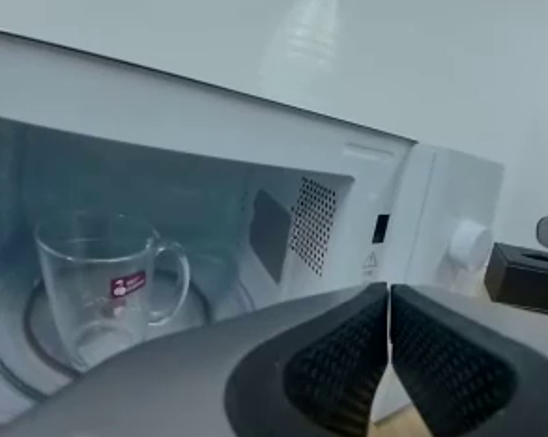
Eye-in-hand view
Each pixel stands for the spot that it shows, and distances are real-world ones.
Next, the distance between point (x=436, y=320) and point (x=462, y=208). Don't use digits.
Five inches
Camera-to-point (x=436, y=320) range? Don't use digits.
Three inches
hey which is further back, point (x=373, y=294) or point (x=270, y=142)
Point (x=270, y=142)
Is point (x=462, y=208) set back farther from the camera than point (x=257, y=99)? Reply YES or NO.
YES
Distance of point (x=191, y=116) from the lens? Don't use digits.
Five inches
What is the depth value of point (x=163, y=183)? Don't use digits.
Fifteen inches
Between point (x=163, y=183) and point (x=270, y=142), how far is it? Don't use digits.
Eleven inches
